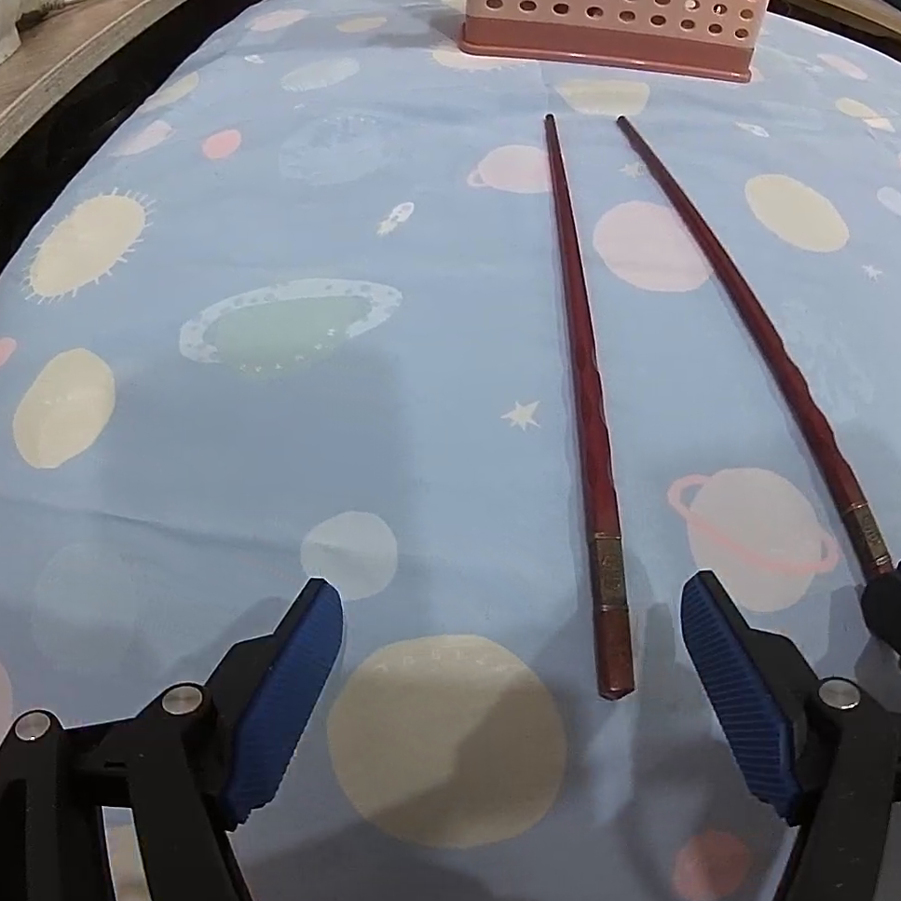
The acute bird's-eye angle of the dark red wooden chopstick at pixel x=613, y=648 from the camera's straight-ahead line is 4°.
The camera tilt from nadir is 28°.
